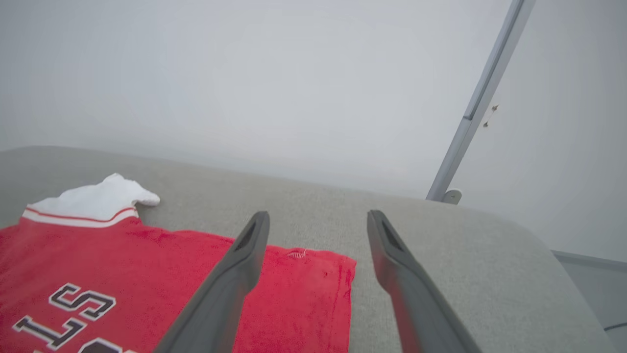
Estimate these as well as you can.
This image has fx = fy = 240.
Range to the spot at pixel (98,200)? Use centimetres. Roughly 34.0 cm.
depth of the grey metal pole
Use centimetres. Roughly 50.7 cm.
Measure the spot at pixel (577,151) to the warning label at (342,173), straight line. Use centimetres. Not in the image.
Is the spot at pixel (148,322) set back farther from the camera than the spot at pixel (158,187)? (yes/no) No.
